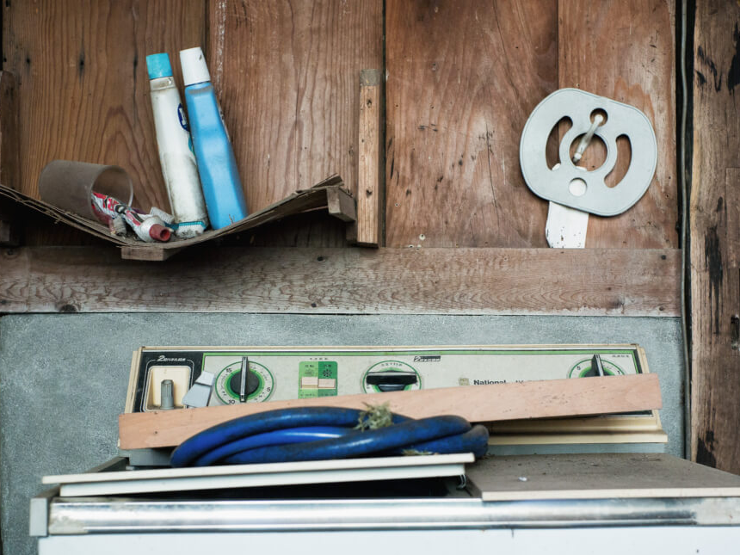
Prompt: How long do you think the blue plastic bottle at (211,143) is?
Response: 22.0 cm

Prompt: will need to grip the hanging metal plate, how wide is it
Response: 17.9 cm

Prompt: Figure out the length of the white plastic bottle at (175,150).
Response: 23.0 cm

